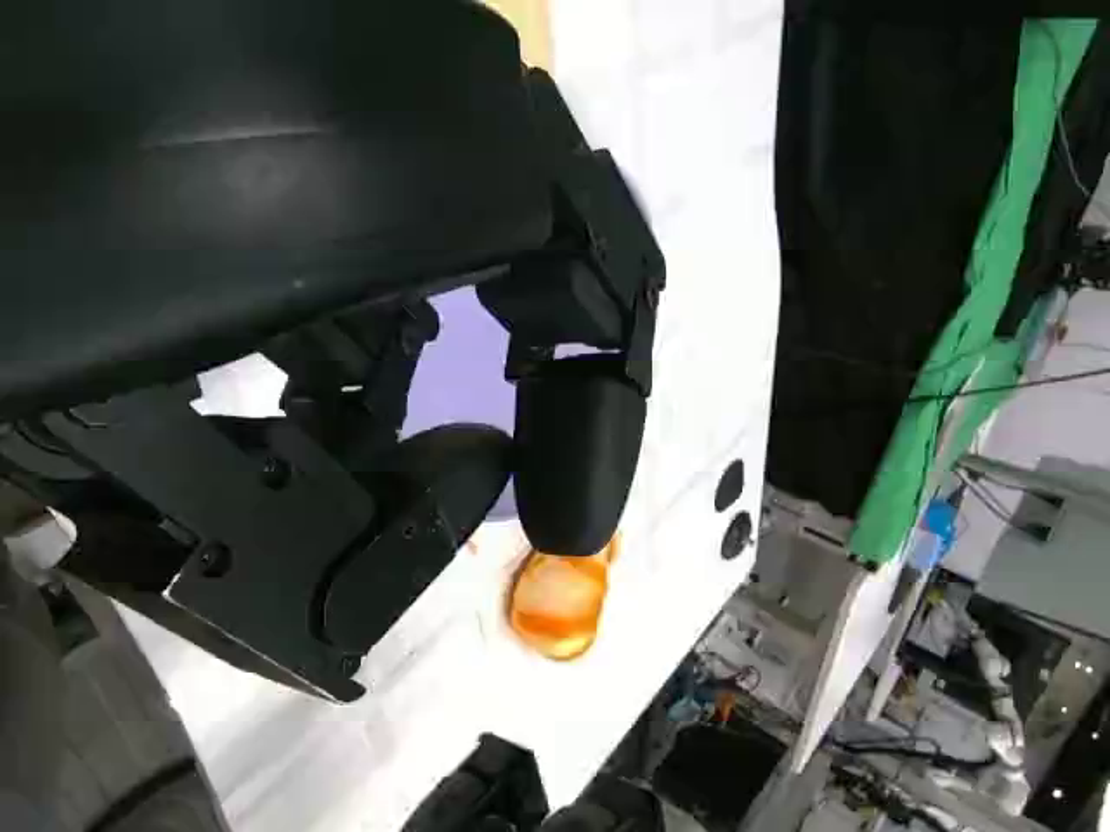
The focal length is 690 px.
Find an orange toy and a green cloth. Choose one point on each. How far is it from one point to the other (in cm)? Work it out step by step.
Orange toy: at (561, 602), depth: about 43.8 cm
Green cloth: at (972, 293), depth: about 83.5 cm
Difference across the image: about 57.4 cm
Depth difference = 83.5 - 43.8 = 39.7 cm
Straight-line distance = sqrt(difference across the image^2 + depth difference^2) = sqrt(57.4^2 + 39.7^2) = 69.8 cm
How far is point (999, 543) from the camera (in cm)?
135.3
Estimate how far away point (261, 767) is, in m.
0.327
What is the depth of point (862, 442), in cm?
98.9
